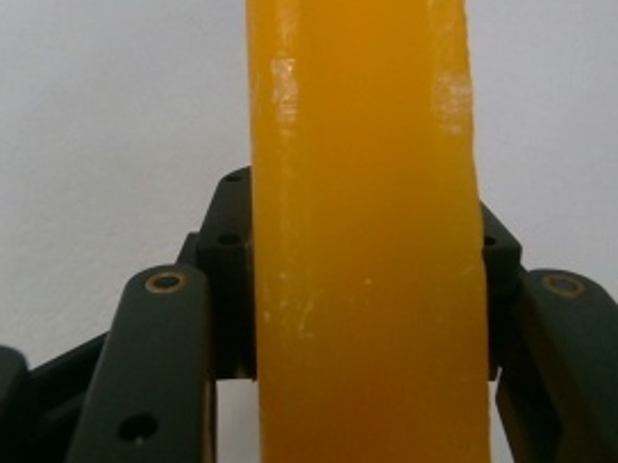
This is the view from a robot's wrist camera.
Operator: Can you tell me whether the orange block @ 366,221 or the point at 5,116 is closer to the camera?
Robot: Between the orange block @ 366,221 and the point at 5,116, the lens is nearest to the orange block @ 366,221.
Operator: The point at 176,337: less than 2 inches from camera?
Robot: nope
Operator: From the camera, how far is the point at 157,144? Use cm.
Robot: The point at 157,144 lies at roughly 17.3 centimetres from the camera.
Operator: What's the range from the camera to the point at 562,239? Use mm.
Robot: The point at 562,239 is at a depth of 178 millimetres.
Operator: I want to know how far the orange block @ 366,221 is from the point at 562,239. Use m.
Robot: The Euclidean distance from the orange block @ 366,221 to the point at 562,239 measures 0.134 metres.
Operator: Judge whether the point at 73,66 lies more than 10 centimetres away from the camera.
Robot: yep
